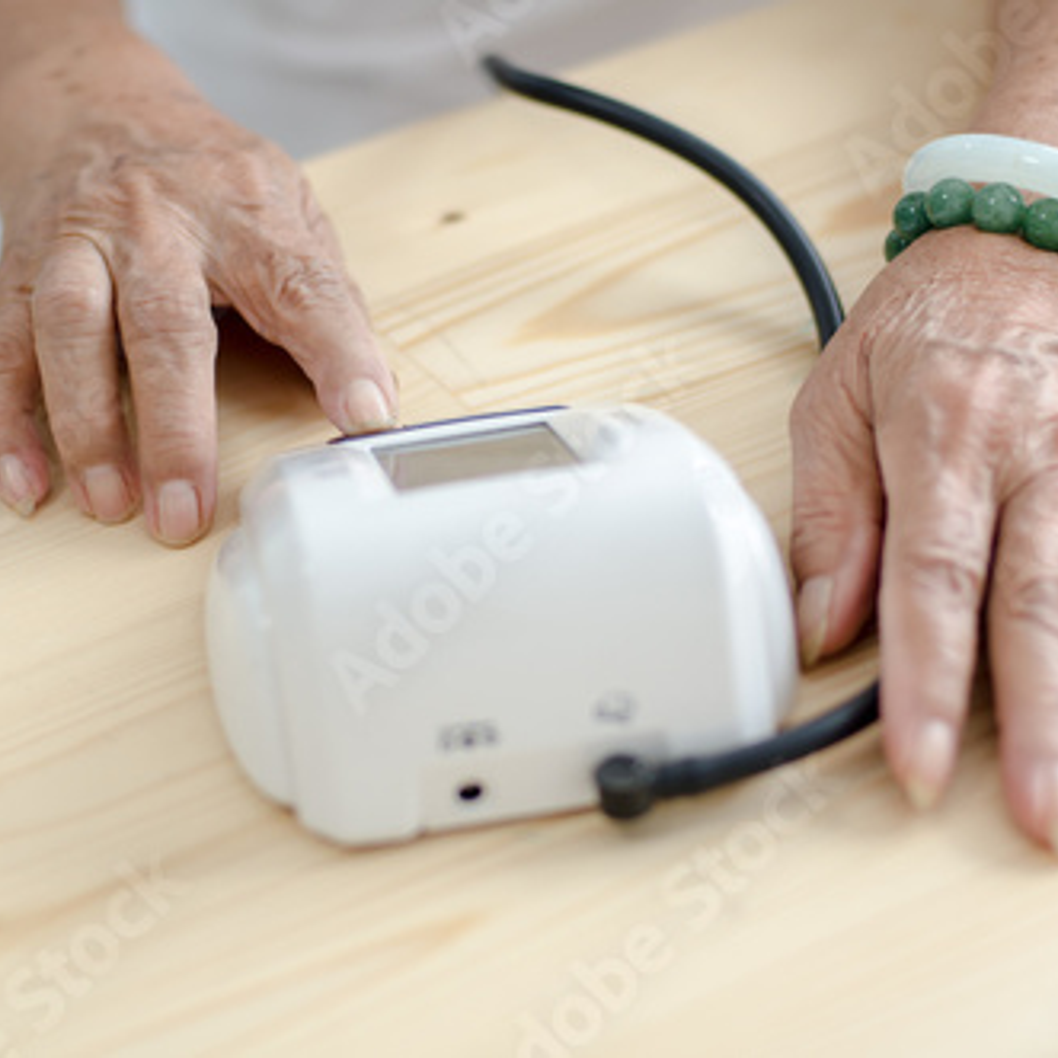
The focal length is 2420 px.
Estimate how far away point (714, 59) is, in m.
0.746
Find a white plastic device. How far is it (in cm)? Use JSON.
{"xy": [490, 618], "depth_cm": 48.2}
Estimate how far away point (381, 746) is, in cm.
48.4
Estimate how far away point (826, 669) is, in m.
0.527
